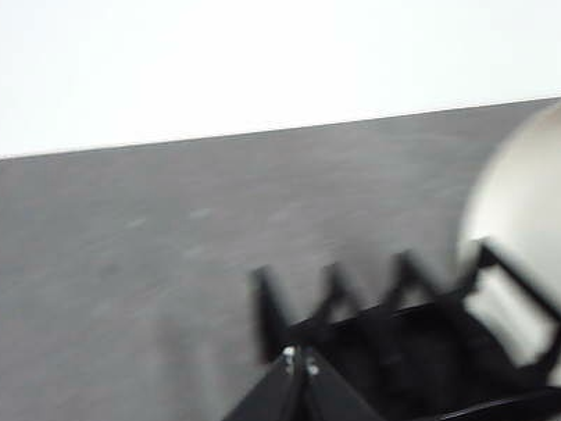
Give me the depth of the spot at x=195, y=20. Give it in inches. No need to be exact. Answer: About 31 inches from the camera.
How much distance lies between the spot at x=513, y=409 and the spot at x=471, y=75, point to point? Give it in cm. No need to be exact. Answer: It's about 63 centimeters.
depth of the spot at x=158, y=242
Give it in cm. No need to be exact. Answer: Depth: 61 centimeters.
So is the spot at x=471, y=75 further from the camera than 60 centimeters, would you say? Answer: Yes
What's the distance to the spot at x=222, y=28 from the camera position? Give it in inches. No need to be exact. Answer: 32 inches or so.
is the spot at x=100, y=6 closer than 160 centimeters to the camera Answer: Yes
